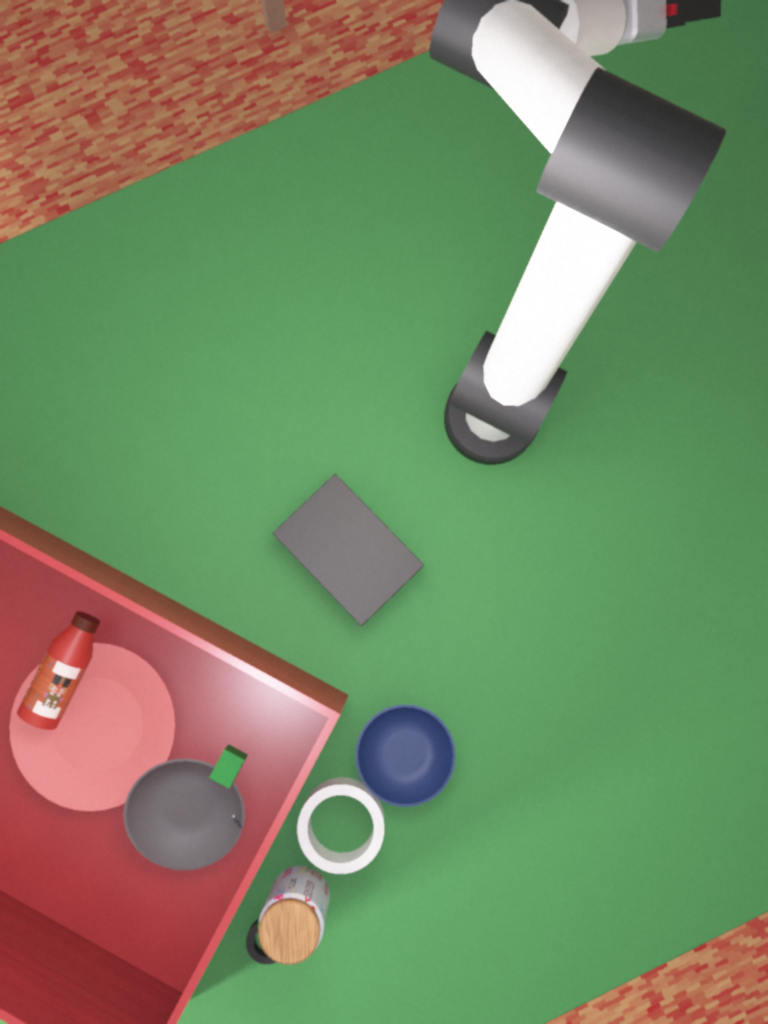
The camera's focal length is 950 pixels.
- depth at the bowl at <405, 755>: 1134 mm.
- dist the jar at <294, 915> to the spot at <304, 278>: 744 mm.
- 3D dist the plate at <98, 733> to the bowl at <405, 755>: 367 mm.
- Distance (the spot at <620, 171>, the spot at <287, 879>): 818 mm.
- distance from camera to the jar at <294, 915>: 989 mm.
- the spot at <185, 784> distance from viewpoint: 1113 mm.
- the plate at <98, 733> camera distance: 1135 mm.
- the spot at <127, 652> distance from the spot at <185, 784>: 169 mm.
